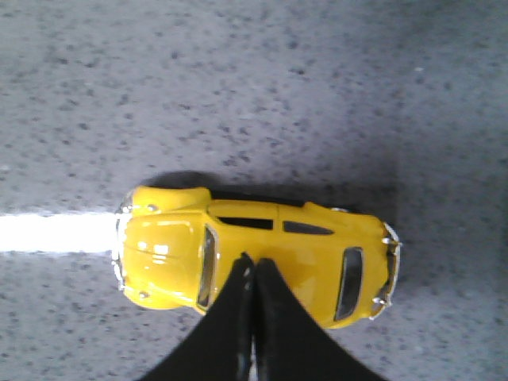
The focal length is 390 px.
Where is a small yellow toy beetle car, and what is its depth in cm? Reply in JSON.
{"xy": [182, 237], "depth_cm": 13.4}
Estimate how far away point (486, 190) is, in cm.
16.3
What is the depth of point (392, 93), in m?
0.160
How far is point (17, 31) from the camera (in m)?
0.161
